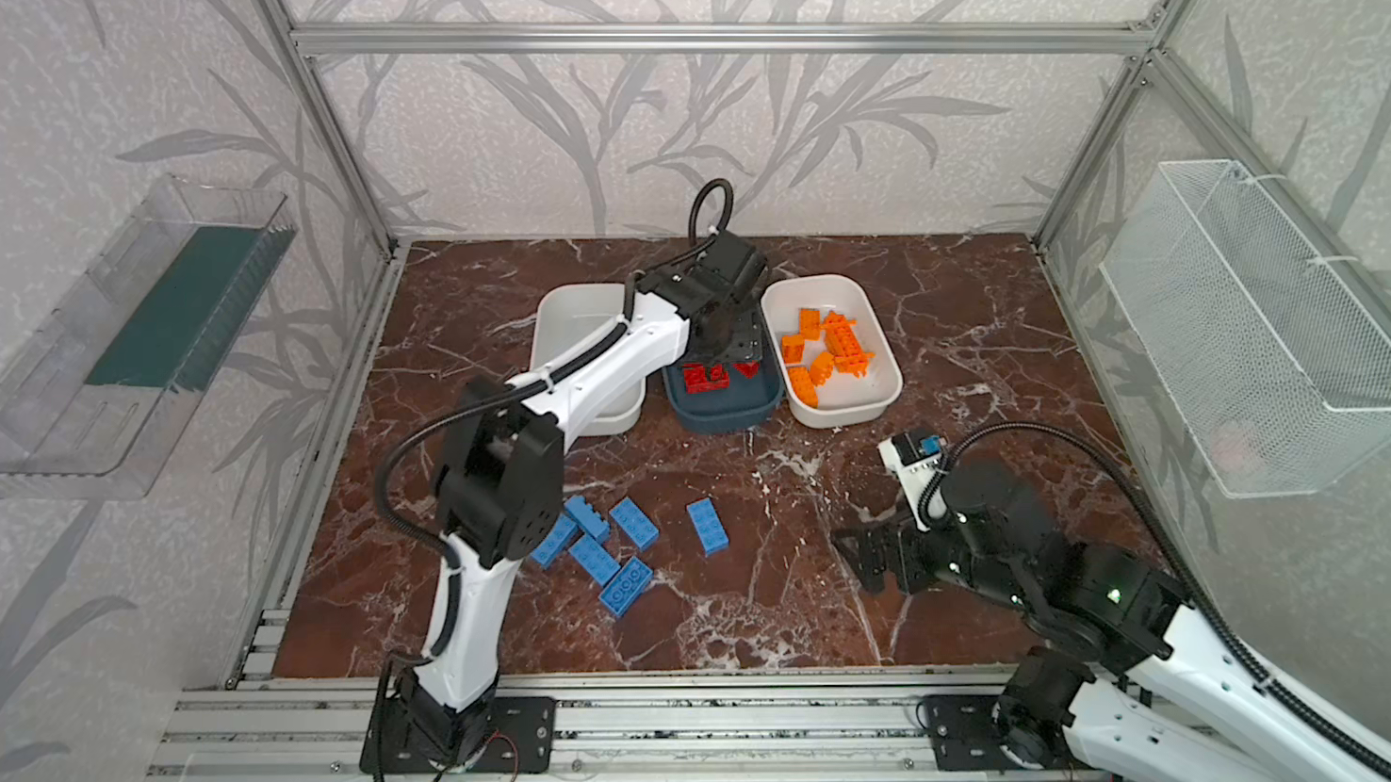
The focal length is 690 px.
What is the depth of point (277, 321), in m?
0.971
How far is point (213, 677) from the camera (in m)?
0.834
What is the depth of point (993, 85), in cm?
105.0
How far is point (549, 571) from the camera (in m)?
0.864
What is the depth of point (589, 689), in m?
0.795
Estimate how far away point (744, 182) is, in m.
1.186
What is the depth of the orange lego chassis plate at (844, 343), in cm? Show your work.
Actual size ≈ 11.1 cm
Edge pixels: (827, 311), (862, 375)
Apparent size = sqrt((862 - 827)^2 + (375 - 311)^2) = 73 px
Distance from the camera = focal length * actual size / apparent size = 690 * 11.1 / 73 = 104.9 cm
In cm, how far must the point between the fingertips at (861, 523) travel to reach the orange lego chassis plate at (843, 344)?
33.7
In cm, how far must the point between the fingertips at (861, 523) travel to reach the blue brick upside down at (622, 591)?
30.0
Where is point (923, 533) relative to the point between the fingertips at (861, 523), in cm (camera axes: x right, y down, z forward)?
3.4, -2.1, -9.6
